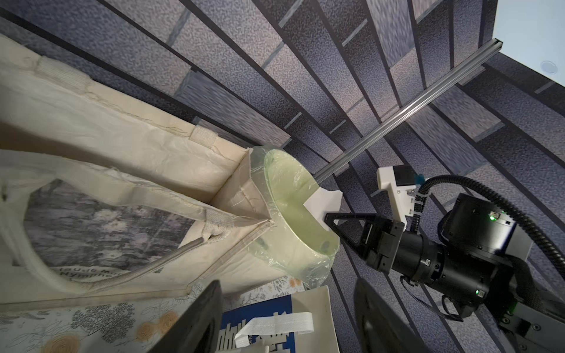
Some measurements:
Please estimate how far the bin located at x=293, y=244 lies from the surface at x=487, y=148. -> 66.8 centimeters.
Please estimate how far the surface at x=148, y=221 lies from the surface at x=191, y=47. -> 31.0 centimeters.
Please estimate how far the surface at x=402, y=225 lies from the surface at x=215, y=144. -> 31.2 centimeters.
Please estimate how far the surface at x=155, y=87 lies from the surface at x=108, y=30. -> 10.4 centimeters.
